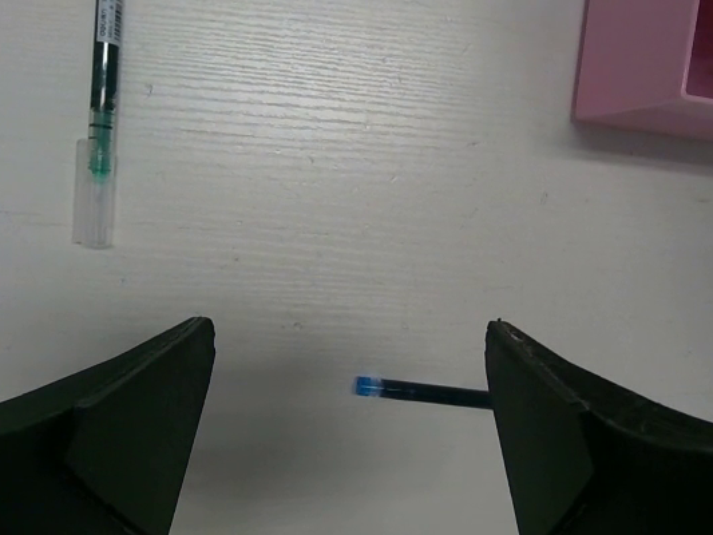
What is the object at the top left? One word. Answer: Pen
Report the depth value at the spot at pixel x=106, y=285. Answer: 9.1 in
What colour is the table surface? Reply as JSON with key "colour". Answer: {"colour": "white"}
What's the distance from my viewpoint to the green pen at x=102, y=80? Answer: 8.5 in
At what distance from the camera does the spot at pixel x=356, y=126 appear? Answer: 9.7 in
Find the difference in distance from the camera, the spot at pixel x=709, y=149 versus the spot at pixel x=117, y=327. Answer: 2.1 in
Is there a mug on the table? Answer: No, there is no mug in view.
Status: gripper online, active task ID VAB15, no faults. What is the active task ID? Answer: It's VAB15.
